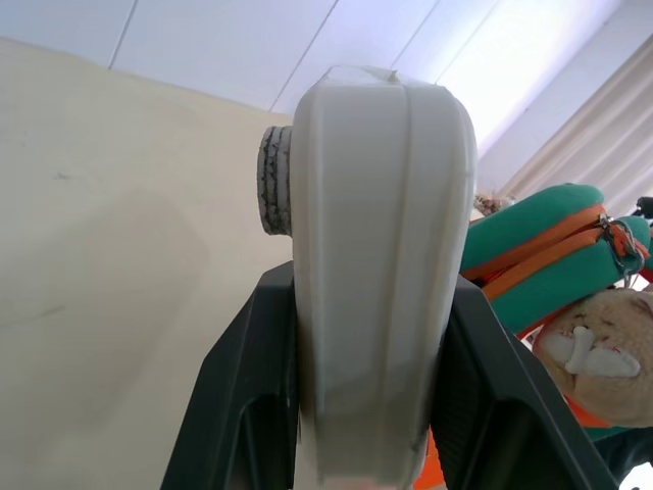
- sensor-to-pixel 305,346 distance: 2.6 inches
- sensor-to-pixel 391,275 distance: 2.5 inches
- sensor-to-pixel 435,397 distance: 2.9 inches
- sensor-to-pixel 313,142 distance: 2.4 inches
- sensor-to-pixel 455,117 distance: 2.5 inches
